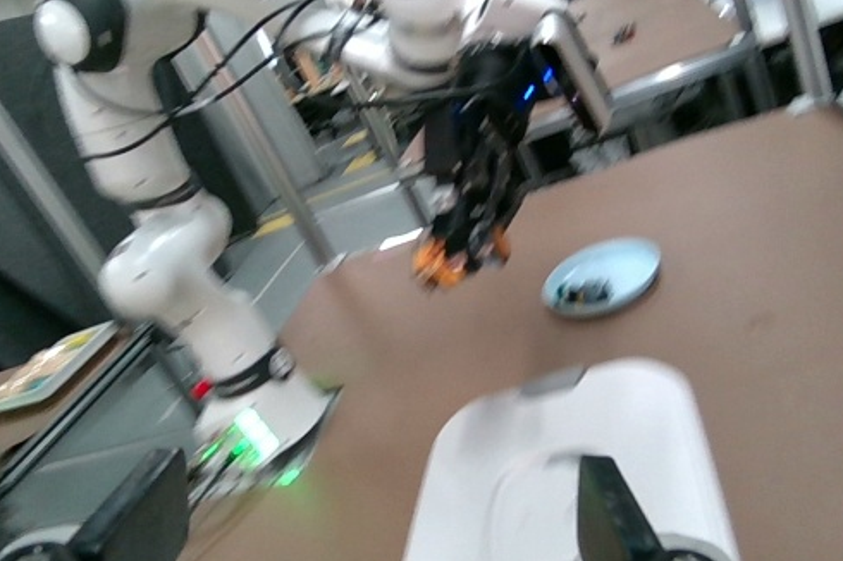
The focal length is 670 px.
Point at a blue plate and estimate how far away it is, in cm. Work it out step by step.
Pixel: (609, 274)
Endpoints: (542, 299), (659, 260)
Size in the image = sqrt((659 - 542)**2 + (299 - 260)**2) = 123 px
Real size ~ 18.9 cm
Depth = focal length * real size / size in the image = 670 * 18.9 / 123 = 103.0 cm
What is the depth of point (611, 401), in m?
0.630
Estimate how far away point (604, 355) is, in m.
0.892
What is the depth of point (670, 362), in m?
0.821
